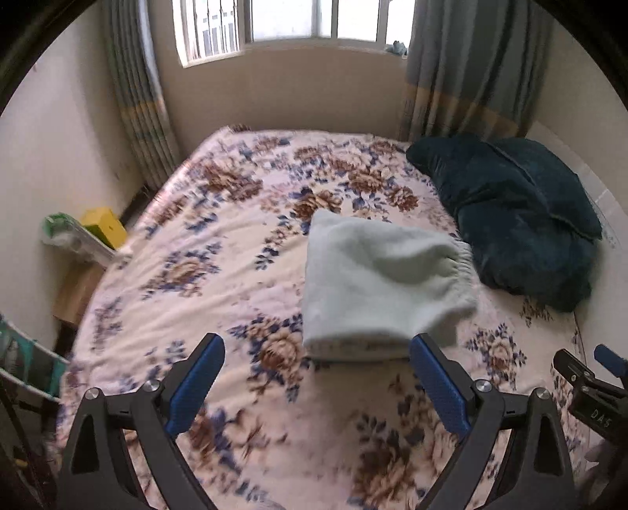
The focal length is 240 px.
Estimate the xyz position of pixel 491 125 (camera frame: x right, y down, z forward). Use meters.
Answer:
(1.043, -0.832, 0.953)

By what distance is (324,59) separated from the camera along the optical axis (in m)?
0.916

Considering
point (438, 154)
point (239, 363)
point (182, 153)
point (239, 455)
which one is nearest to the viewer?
point (239, 455)

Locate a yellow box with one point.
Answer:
(104,227)

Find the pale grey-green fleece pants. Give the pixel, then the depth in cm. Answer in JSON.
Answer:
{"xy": [376, 283], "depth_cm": 35.6}

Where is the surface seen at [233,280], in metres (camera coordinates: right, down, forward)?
(-0.209, 0.035, 0.600)

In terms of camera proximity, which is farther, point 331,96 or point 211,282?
point 331,96

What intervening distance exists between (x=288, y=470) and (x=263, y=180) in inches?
35.28

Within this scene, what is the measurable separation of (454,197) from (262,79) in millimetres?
1161

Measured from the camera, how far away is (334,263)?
1.211 ft

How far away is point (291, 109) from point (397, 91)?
0.615 m

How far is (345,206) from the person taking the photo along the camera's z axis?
779mm

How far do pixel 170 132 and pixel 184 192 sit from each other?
2.954ft

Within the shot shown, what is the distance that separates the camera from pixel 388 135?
4.060 ft

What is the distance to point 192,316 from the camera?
1.744 feet

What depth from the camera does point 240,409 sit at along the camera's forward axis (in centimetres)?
41.5

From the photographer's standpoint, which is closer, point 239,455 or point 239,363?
point 239,455

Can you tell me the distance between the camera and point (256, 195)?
0.805m

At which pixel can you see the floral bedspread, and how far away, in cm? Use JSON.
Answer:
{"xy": [204, 283], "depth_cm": 59.3}

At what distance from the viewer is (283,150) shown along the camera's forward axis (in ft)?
3.306
